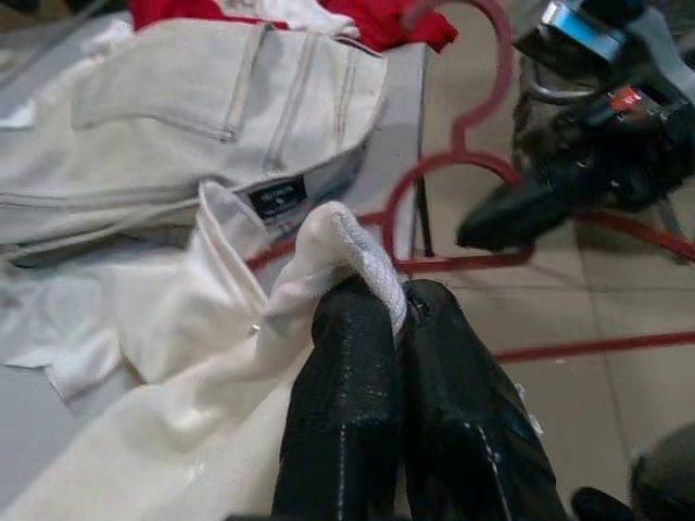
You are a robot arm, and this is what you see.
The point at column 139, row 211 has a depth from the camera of thirty centimetres.
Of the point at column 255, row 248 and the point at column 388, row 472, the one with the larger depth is the point at column 255, row 248.
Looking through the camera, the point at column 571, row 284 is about ninety-five centimetres away.
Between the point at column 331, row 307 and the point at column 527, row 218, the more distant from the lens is the point at column 527, row 218.
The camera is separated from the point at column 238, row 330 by twenty-two centimetres.
